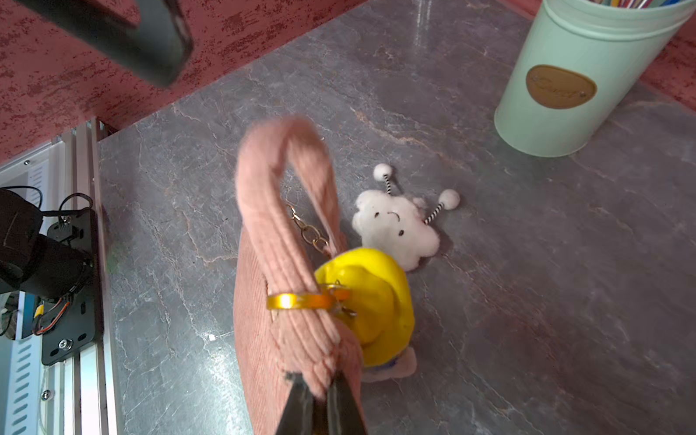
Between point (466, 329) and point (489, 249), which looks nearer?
point (466, 329)

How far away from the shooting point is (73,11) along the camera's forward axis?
76 millimetres

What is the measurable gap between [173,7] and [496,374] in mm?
325

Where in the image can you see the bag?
(255, 329)

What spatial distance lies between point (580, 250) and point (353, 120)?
0.980 ft

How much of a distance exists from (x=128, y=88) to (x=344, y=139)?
428 mm

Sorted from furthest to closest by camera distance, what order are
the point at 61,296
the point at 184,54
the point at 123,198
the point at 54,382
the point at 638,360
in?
the point at 123,198
the point at 61,296
the point at 54,382
the point at 638,360
the point at 184,54

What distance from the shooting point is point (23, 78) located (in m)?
0.420

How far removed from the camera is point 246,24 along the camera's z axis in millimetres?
542

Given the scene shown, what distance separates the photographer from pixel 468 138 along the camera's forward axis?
1.305ft

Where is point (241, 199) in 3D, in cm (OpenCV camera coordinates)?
(-3.5, -0.5, 9.4)

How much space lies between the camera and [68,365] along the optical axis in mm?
307

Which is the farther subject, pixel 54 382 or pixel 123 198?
pixel 123 198

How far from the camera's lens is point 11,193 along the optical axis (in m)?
0.282

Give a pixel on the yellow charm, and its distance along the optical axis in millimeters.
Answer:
[374,298], 145 millimeters

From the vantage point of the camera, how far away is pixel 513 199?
1.160 feet

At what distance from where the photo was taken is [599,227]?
330 mm

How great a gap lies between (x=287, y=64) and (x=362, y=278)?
47.1 cm

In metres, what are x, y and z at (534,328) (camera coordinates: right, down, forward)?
(0.171, 0.096, 0.292)
